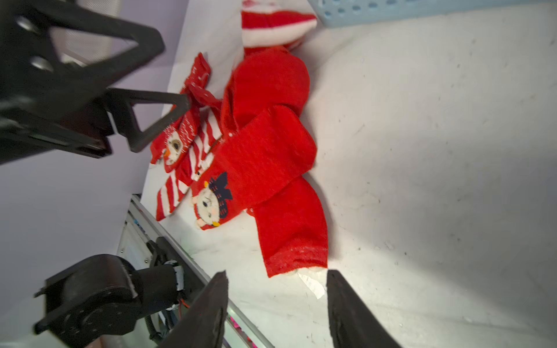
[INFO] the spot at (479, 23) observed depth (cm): 14.9
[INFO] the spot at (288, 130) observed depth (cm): 21.8
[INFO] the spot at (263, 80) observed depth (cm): 20.6
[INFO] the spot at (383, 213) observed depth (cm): 16.8
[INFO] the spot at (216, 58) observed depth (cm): 37.3
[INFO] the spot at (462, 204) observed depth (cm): 14.0
